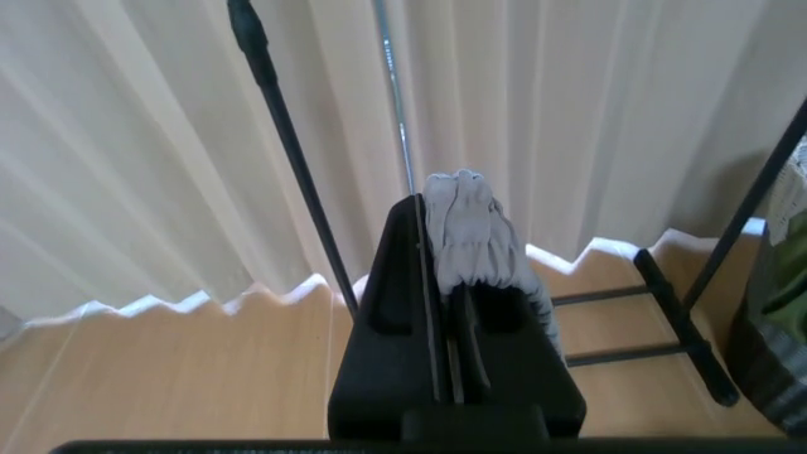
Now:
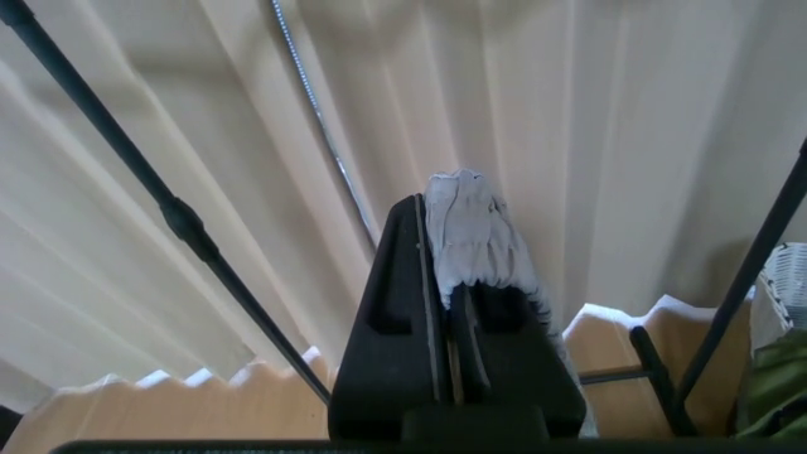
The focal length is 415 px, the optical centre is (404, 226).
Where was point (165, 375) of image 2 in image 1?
[156, 300]
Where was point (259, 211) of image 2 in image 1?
[292, 88]
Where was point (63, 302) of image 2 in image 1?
[53, 199]
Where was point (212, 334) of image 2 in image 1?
[213, 252]
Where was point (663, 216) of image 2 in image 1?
[687, 125]
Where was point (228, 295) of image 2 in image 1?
[241, 198]
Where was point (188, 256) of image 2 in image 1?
[205, 143]
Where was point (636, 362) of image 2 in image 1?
[641, 283]
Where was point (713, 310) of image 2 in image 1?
[714, 240]
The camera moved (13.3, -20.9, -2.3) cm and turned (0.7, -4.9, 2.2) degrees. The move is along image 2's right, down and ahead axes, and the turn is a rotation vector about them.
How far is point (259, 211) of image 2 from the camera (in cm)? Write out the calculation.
Match in image 1: (292, 88)
Lens distortion: small
With the camera's turn undone = (292, 88) rotated by (-0.7, 4.9, -2.2) degrees = (325, 100)
Shift in y = 100 − 211 = -111 px
Pixels from centre = 100 − 226 = -126 px
Depth = (focal length × move down − pixels from centre × move ahead) / shift = (415 × (-20.9) − (-126) × (-2.3)) / (-111) = (-8673.5 − 289.8) / (-111) = -8963.3 / (-111) = 80.8 cm
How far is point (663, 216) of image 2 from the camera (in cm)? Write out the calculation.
Match in image 1: (687, 125)
Lens distortion: small
With the camera's turn undone = (687, 125) rotated by (-0.7, 4.9, -2.2) degrees = (737, 112)
Shift in y = 112 − 216 = -104 px
Pixels from centre = 112 − 226 = -114 px
Depth = (focal length × move down − pixels from centre × move ahead) / shift = (415 × (-20.9) − (-114) × (-2.3)) / (-104) = (-8673.5 − 262.2) / (-104) = -8935.7 / (-104) = 85.9 cm
